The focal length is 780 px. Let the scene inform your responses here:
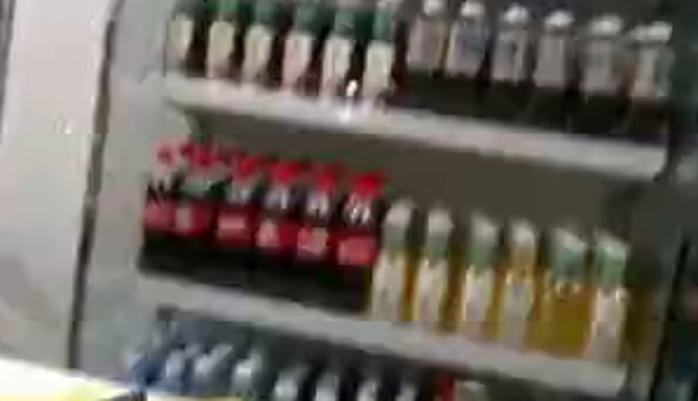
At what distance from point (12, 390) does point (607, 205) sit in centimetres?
105.6

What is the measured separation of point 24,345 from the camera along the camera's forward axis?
2.15 meters

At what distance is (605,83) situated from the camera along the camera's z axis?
1.17m

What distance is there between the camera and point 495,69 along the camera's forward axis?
120.9 centimetres

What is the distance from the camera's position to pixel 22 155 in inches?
82.90

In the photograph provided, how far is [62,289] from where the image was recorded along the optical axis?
2119mm

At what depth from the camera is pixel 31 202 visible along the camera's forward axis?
211.0 centimetres

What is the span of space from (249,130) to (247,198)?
0.20 meters

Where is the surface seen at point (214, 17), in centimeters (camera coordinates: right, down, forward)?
(-23.1, -30.9, 132.3)

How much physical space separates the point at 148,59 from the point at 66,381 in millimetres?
979

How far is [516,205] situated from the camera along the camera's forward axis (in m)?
1.33

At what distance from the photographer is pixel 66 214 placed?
209.4cm

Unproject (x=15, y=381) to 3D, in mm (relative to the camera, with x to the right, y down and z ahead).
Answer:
(-224, 121, 498)

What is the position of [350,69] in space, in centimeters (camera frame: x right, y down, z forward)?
(-0.1, -21.1, 127.7)

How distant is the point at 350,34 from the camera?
1284 mm
